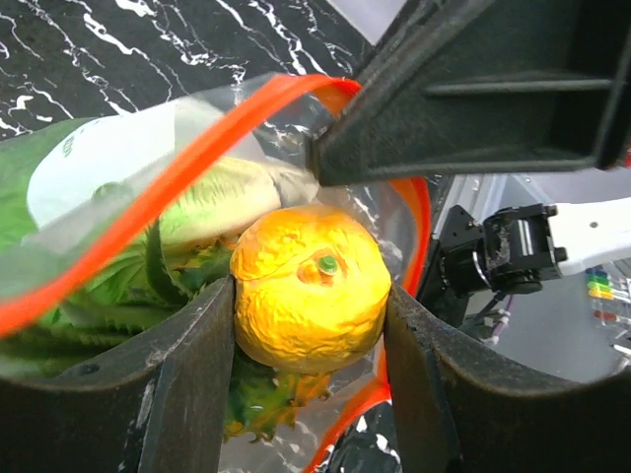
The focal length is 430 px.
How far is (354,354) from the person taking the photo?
0.127m

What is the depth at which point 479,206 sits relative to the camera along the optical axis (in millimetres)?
629

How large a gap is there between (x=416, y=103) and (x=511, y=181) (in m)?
0.655

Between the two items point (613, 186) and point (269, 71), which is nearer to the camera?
point (269, 71)

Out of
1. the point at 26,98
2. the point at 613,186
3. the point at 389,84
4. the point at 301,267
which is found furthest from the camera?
the point at 613,186

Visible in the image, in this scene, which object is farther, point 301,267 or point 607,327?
point 607,327

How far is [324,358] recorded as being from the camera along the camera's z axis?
12.6 centimetres

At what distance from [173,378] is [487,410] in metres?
0.056

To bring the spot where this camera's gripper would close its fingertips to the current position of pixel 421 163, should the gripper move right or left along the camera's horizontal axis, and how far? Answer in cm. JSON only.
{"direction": "right", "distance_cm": 3.2}

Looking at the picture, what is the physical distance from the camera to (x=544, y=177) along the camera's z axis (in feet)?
2.361

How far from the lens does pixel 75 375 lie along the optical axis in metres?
0.073

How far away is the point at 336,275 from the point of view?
128 mm

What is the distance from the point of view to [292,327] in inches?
4.91

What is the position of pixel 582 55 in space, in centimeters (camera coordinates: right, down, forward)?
(7.2, -4.9, 11.4)

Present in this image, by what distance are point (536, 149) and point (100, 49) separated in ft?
1.351

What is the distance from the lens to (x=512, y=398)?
0.050m

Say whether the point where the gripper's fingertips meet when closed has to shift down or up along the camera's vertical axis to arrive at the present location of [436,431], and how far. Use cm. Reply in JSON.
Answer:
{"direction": "down", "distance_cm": 1.8}

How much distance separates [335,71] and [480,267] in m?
0.307

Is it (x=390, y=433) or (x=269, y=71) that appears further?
(x=269, y=71)

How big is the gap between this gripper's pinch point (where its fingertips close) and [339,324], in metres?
0.028

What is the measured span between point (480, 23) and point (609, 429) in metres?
0.098

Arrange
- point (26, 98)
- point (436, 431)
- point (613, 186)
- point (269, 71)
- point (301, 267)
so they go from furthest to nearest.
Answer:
point (613, 186)
point (269, 71)
point (26, 98)
point (301, 267)
point (436, 431)

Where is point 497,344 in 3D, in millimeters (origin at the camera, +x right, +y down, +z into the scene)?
(238, 141, 553)

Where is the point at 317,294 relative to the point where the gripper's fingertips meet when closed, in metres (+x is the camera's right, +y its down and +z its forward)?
(0.003, -0.003, -0.023)

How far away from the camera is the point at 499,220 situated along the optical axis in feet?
1.480

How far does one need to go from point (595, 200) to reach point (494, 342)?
341 mm

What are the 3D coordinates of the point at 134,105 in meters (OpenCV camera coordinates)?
(-0.170, -0.123, 0.400)
